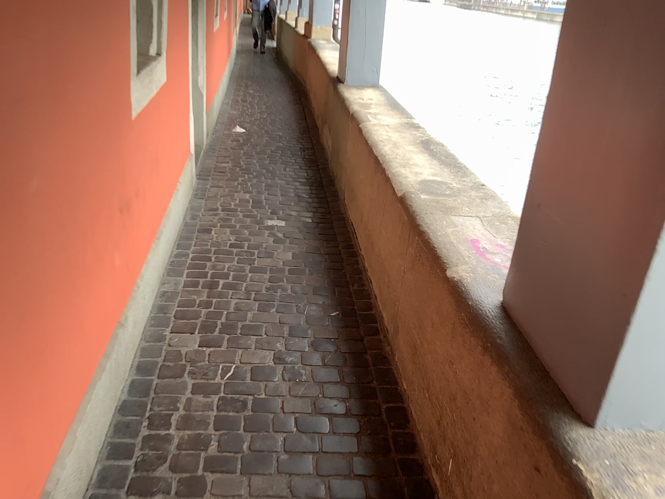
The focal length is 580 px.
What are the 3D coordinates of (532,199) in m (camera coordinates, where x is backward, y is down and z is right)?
(-1.36, -0.12, 0.47)

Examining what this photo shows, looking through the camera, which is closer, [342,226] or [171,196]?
[171,196]

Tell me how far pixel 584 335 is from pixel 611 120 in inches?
16.0

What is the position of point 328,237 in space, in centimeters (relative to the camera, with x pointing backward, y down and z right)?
(-344, -7, -2)

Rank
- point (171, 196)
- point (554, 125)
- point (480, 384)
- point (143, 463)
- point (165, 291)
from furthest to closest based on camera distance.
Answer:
point (171, 196)
point (165, 291)
point (143, 463)
point (480, 384)
point (554, 125)

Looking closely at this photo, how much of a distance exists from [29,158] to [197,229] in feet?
7.37

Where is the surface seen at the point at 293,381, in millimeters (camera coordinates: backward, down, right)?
(-2110, 482, -143)

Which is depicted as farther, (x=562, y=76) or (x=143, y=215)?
(x=143, y=215)

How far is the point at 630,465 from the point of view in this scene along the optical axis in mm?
1012

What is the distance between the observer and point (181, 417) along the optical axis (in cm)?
188

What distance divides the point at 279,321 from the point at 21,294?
4.74 ft

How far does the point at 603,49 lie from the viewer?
1.10 meters

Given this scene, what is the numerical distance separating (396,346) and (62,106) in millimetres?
1461

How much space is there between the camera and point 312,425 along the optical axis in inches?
75.0

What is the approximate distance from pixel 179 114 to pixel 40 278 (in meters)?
2.10

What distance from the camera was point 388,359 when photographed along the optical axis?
2294mm

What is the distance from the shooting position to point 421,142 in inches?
123

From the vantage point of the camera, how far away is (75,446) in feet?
4.82

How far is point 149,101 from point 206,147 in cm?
257

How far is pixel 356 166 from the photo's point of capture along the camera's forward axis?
3483 millimetres

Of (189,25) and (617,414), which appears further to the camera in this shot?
(189,25)

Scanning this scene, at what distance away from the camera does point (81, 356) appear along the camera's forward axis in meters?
1.52

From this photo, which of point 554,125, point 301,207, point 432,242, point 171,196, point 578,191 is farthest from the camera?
point 301,207
